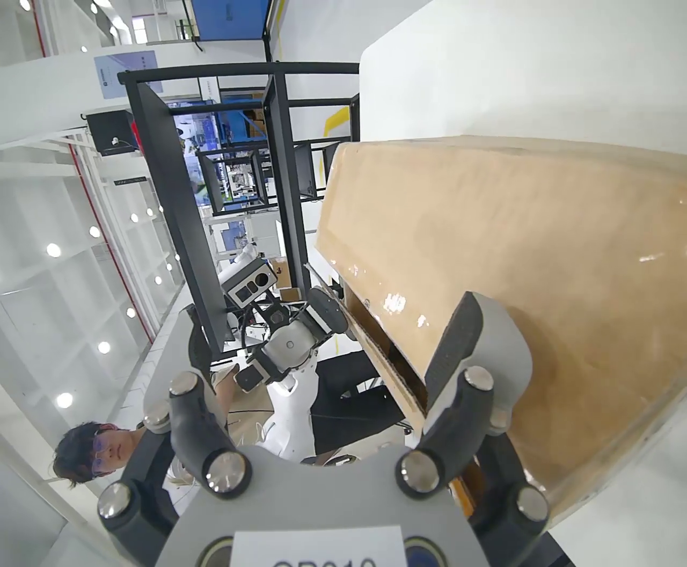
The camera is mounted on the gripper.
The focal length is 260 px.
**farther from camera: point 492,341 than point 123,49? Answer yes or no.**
No.

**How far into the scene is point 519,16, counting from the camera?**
Roughly 21.7 cm.

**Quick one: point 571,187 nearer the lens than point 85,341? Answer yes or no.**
Yes.

